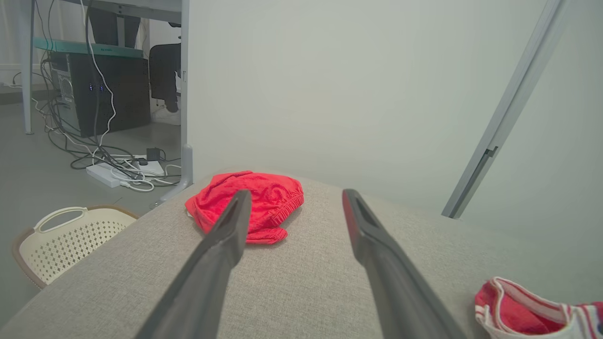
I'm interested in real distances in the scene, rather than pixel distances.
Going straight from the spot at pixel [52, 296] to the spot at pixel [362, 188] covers 0.765 m.
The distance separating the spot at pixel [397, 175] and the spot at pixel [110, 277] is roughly 0.758 m.
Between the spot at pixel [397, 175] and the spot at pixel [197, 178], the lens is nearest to the spot at pixel [397, 175].
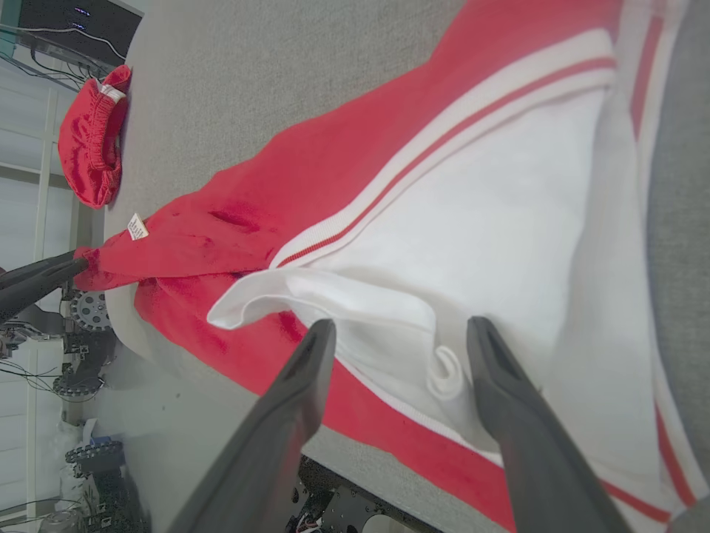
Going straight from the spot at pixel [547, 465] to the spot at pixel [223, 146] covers 0.266 m.
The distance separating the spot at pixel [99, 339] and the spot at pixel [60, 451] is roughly 0.978 m.
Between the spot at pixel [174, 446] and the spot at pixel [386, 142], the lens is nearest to the spot at pixel [386, 142].
